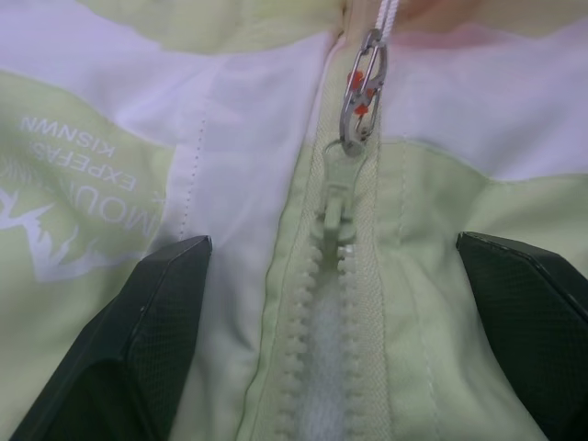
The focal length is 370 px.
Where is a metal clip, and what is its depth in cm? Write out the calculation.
Position in the image: (354, 135)
Opposite edges: (347, 88), (381, 96)
Span in pixels = sqrt((381 - 347)**2 + (96 - 88)**2) = 35 px
Actual span ~ 1.0 cm
Distance = focal length * actual span / span in pixels = 370 * 1.0 / 35 = 10.6 cm
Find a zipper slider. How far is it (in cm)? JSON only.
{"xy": [333, 229], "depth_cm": 9.0}
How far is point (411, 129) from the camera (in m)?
0.106
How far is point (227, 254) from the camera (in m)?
0.097
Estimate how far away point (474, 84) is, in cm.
11.8
